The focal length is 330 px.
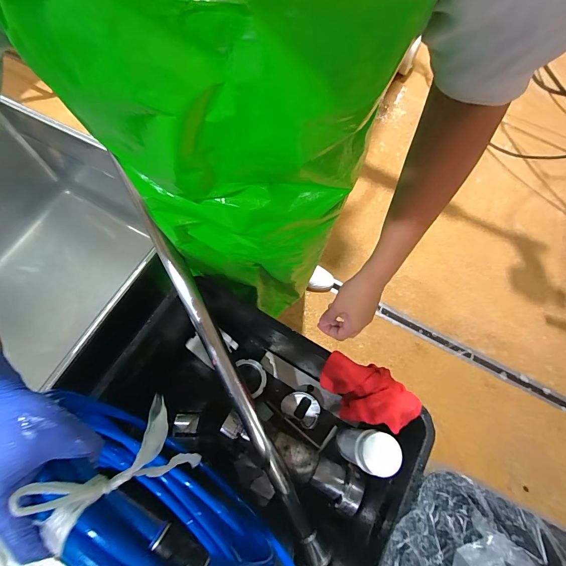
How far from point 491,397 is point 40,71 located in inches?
61.64

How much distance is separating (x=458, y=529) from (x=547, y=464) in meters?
1.047

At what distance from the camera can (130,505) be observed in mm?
251

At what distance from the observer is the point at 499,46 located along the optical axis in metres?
0.228

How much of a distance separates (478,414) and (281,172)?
53.02 inches

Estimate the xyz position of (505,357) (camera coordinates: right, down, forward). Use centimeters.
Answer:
(91.5, 30.4, 135.4)

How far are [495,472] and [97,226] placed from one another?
1.607 m

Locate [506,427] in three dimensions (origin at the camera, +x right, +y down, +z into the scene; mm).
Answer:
(843, 546, 1243)

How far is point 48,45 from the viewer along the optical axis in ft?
0.583

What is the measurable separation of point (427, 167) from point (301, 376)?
0.558 m

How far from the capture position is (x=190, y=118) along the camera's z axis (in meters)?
0.228

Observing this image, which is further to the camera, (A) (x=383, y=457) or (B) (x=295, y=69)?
(A) (x=383, y=457)

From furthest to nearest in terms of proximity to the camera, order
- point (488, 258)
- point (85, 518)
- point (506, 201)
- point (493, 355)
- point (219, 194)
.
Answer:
point (506, 201) > point (488, 258) > point (493, 355) > point (219, 194) > point (85, 518)

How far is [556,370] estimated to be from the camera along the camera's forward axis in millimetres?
1338

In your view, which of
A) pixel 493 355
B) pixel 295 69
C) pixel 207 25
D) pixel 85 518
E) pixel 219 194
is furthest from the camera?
pixel 493 355

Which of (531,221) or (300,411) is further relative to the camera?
(531,221)

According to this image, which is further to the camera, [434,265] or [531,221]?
[531,221]

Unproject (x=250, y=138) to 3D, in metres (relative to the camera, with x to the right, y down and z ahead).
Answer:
(-0.025, -0.110, 0.251)

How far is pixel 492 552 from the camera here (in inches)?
17.37

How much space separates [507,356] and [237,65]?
5.128 feet

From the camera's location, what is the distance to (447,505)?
0.509 meters

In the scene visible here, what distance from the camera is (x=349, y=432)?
0.682m

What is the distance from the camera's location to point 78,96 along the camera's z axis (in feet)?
0.739
